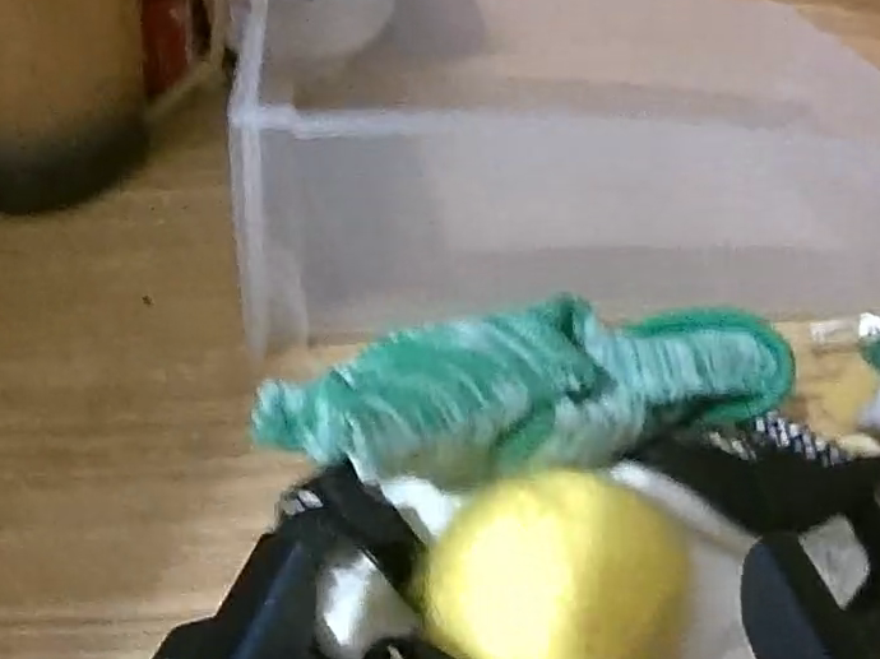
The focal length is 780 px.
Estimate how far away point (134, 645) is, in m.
0.143
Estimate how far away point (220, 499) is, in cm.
17.5
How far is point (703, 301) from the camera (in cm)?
25.6
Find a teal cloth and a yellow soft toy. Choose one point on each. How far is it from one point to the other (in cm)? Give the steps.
Teal cloth: pixel (467, 402), depth ≈ 13.4 cm
Yellow soft toy: pixel (560, 580), depth ≈ 11.5 cm
Difference in the image plane ≈ 3.0 cm
Depth difference = 13.4 - 11.5 = 1.9 cm
Total distance = √(difference in the image plane² + depth difference²) = √(3.0² + 1.9²) = 3.6 cm
